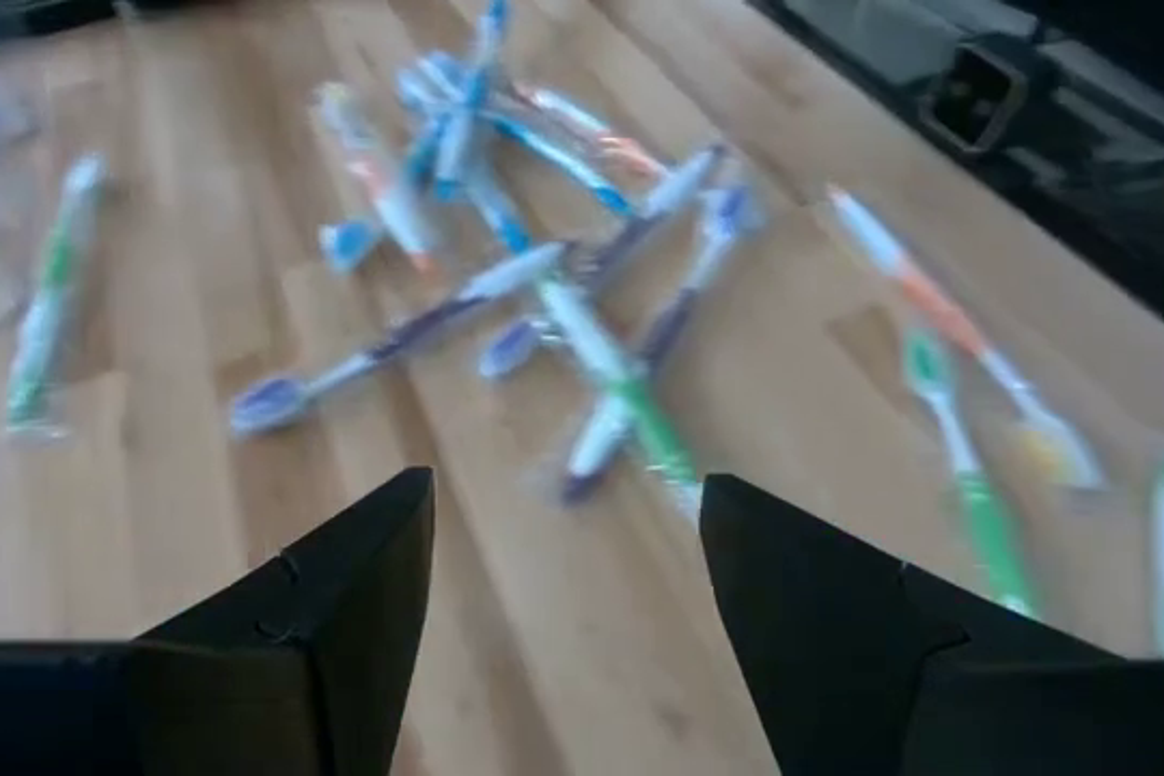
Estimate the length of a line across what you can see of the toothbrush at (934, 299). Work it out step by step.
Physical size ≈ 17.8 cm
Endpoints: (842, 190), (1093, 488)
Size in the image = √((1093 − 842)² + (488 − 190)²) = 390 px
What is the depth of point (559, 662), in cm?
24.1
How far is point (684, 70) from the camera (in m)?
0.45
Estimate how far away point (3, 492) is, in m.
0.30
